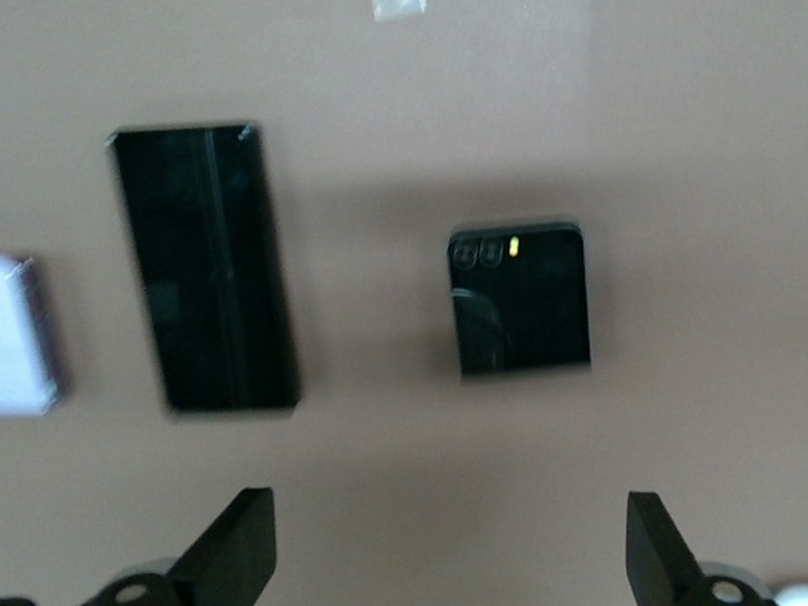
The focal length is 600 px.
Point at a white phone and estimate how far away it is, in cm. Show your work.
Pixel: (19, 332)
Edge pixels: (30, 257), (30, 416)
Size in the image = 416 - 257 = 159 px
Real size ≈ 9.1 cm
Depth = focal length × real size / size in the image = 600 × 9.1 / 159 = 34.3 cm
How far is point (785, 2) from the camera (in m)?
0.289
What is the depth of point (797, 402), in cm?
35.6
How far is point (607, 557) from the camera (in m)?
0.385
